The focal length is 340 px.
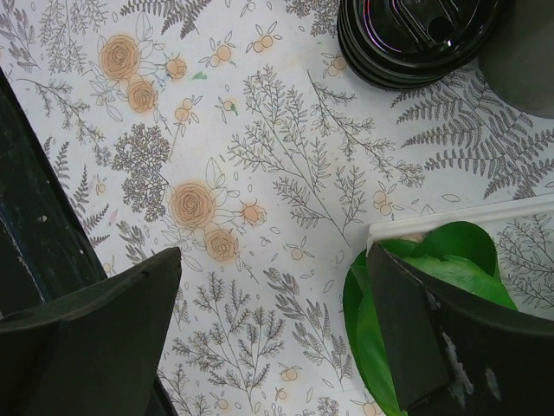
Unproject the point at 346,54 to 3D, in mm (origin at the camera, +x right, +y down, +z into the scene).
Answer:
(46, -104, 222)

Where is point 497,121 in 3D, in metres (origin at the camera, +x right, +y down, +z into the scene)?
(0.153, -0.062, 0.233)

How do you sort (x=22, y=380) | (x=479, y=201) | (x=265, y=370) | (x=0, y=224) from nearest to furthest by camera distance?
(x=22, y=380) < (x=479, y=201) < (x=265, y=370) < (x=0, y=224)

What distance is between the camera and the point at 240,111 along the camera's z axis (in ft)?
0.903

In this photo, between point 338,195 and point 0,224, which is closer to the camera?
point 338,195

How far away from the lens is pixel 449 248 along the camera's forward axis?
223mm

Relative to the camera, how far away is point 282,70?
0.266 meters

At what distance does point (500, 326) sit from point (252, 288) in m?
0.228

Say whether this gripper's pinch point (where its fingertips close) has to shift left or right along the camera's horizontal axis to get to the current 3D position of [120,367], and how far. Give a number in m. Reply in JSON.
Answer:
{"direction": "left", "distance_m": 0.042}

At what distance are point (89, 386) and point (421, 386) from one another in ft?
0.284

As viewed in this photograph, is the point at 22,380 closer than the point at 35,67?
Yes

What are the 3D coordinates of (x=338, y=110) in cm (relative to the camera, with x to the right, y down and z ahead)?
(4.6, -7.7, 25.8)

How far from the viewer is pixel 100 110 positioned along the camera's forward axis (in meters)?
0.305

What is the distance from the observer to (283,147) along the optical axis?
26.9 cm

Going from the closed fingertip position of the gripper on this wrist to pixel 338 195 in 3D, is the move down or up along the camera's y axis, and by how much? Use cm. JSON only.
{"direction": "up", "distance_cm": 3.2}

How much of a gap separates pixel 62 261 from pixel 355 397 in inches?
11.50

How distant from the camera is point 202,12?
0.278 m

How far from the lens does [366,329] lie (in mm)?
204

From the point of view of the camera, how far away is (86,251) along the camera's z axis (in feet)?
1.045

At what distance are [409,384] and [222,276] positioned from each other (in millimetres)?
202

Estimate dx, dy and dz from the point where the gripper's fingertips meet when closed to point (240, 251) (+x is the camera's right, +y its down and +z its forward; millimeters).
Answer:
(-29, 14, 132)

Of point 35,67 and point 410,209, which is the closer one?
point 410,209

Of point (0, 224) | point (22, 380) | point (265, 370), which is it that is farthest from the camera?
point (0, 224)

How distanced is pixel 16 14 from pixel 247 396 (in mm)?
411

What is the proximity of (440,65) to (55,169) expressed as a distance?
13.00 inches

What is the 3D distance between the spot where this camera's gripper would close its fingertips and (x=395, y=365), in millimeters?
63

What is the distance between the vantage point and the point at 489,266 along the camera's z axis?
19.2 cm
